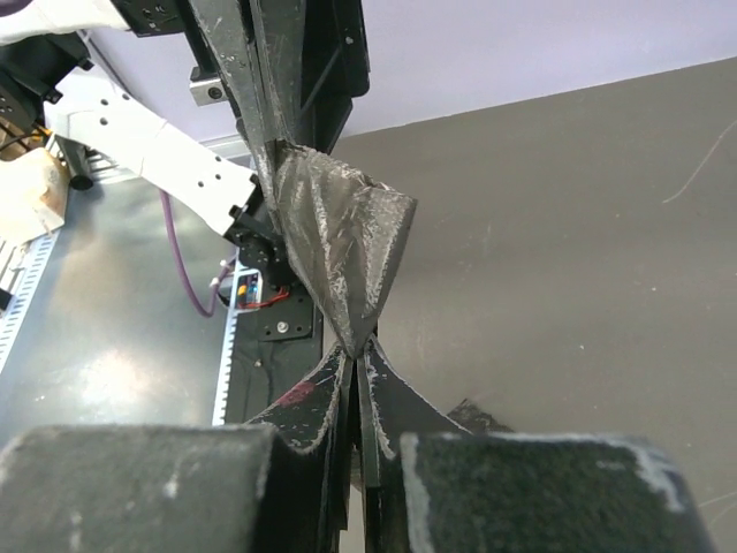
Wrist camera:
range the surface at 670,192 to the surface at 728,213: 6 cm
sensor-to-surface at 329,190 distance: 12 cm
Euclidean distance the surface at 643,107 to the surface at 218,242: 64 cm
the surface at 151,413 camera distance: 54 cm
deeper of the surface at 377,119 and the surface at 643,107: The surface at 377,119
